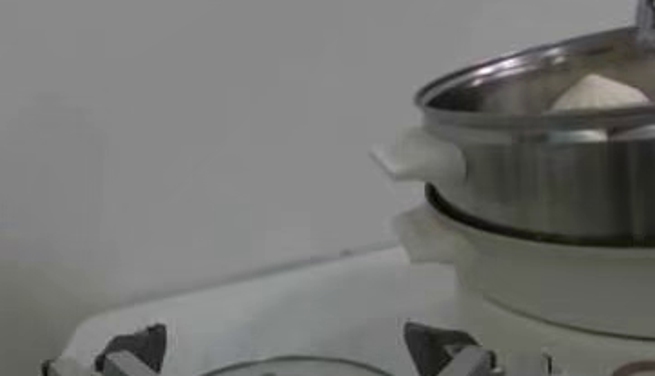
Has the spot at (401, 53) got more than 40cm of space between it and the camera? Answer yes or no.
yes
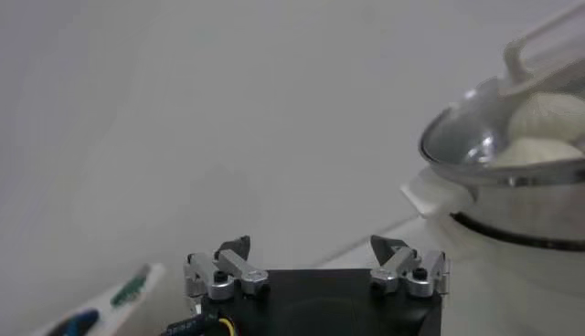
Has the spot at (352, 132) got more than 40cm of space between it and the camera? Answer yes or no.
yes
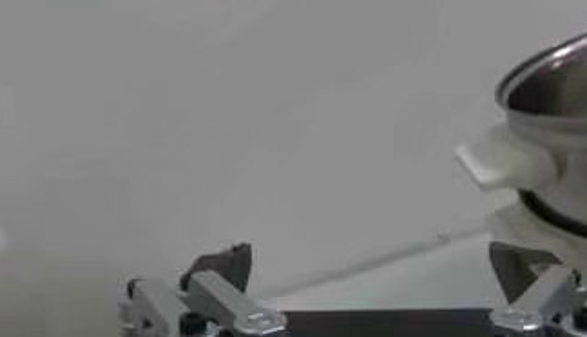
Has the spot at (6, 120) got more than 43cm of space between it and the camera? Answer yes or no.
yes
